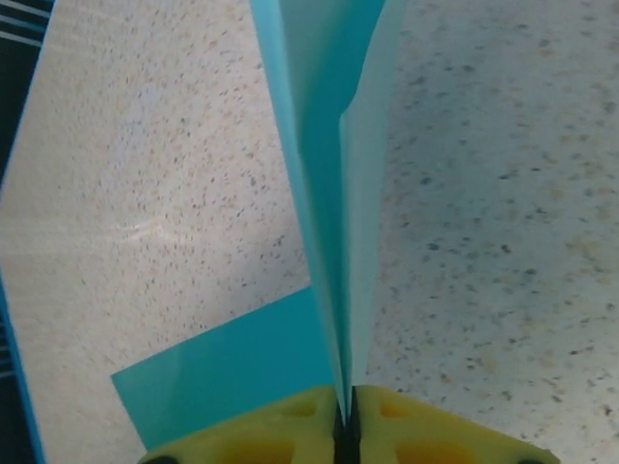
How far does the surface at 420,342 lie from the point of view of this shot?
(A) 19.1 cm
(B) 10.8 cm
A

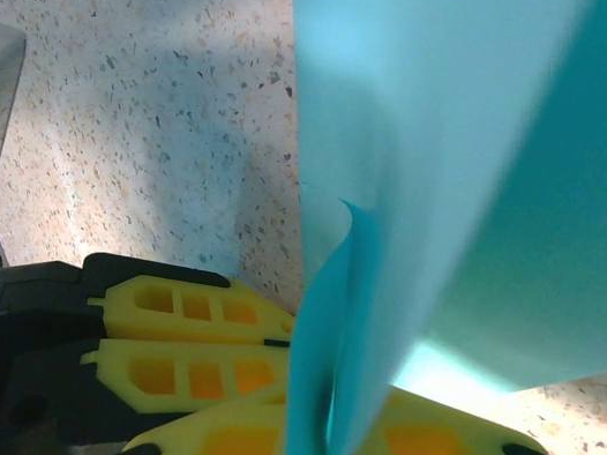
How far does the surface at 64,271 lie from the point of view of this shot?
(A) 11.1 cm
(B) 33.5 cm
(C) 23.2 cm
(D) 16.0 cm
A

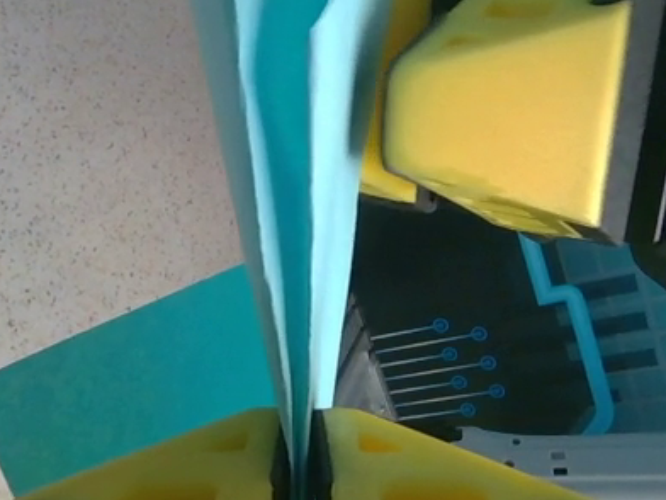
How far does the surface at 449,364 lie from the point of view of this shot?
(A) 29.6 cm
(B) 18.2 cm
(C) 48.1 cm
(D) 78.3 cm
D

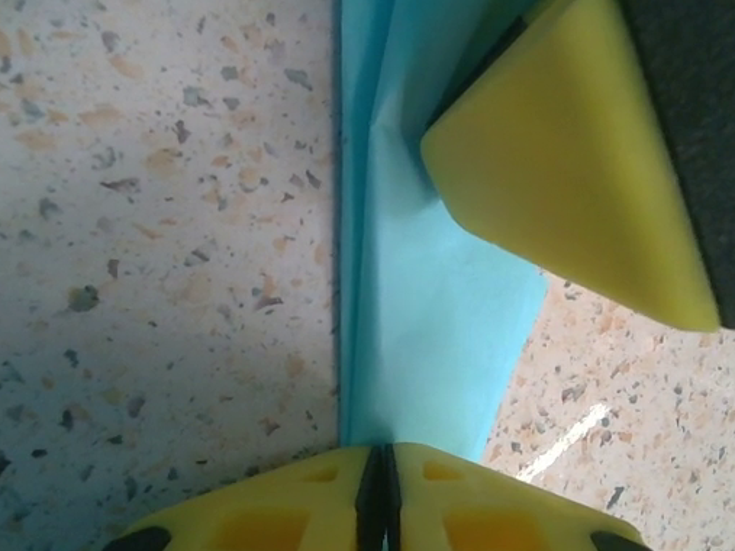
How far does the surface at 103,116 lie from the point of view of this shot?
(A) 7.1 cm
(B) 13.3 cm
A

